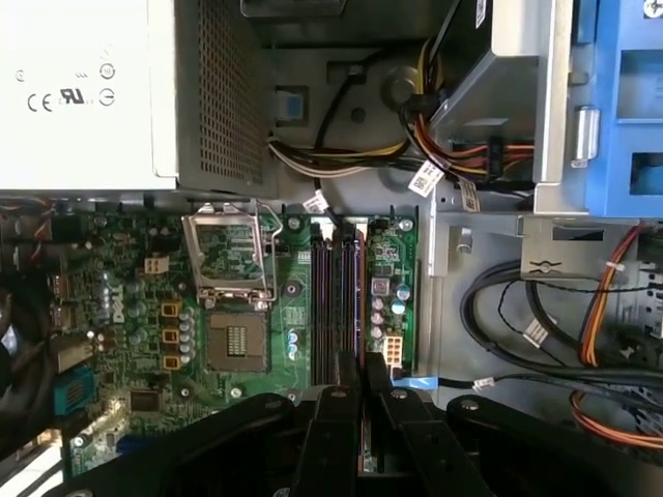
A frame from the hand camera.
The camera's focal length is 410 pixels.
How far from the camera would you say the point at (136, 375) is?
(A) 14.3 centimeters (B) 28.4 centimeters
(B) 28.4 centimeters

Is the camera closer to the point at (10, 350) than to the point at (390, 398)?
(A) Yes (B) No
(B) No

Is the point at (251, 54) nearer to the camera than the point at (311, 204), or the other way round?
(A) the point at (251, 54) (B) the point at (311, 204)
(A) the point at (251, 54)

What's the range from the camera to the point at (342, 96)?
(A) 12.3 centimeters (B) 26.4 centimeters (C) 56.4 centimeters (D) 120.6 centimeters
(B) 26.4 centimeters

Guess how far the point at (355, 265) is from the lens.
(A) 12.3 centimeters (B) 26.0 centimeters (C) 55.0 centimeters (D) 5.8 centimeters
(B) 26.0 centimeters

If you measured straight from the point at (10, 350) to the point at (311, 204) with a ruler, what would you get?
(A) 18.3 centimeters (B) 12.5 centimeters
(A) 18.3 centimeters

